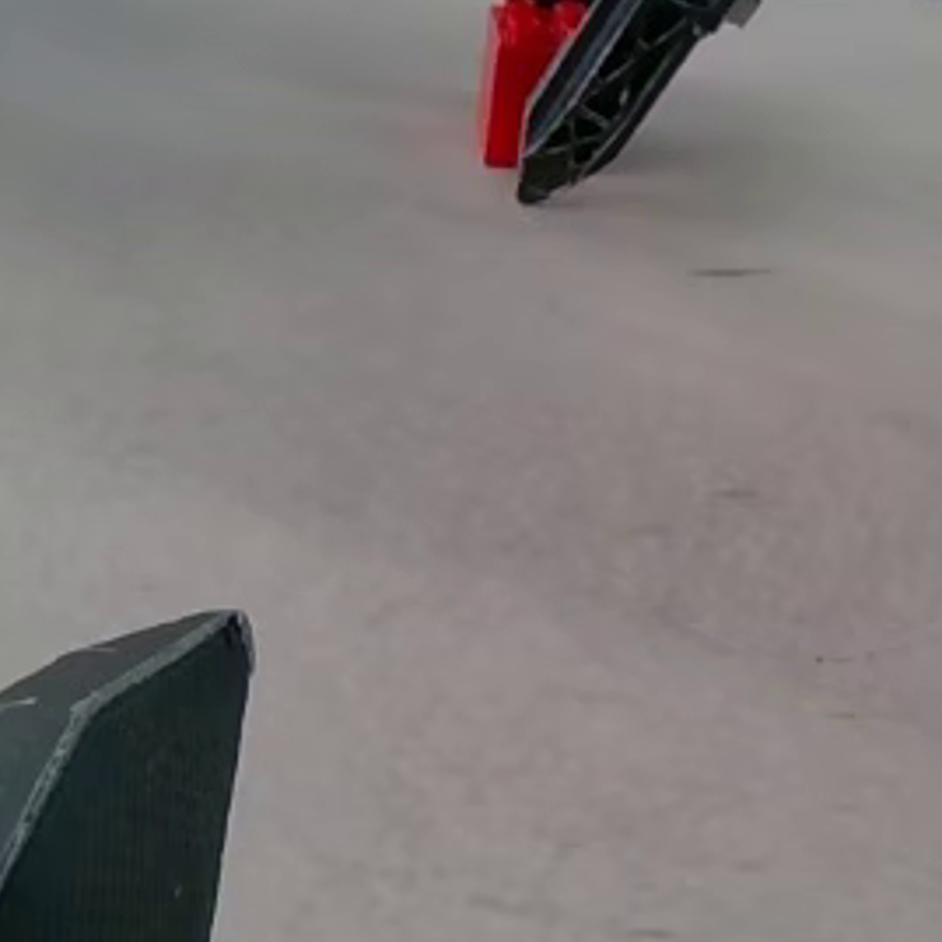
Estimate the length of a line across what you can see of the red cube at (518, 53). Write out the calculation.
Actual size ≈ 4.1 cm
Opposite edges: (479, 140), (543, 0)
Size in pixels = √((543 - 479)² + (140 - 0)²) = 154 px
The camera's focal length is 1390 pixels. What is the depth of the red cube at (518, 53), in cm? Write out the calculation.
Distance from the camera = focal length × actual size / size in pixels = 1390 × 4.1 / 154 = 37.0 cm
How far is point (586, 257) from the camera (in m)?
0.35
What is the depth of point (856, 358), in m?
0.34
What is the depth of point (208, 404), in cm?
27.9
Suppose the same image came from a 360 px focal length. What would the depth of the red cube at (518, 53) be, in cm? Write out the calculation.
Distance from the camera = focal length × actual size / size in pixels = 360 × 4.1 / 154 = 9.6 cm
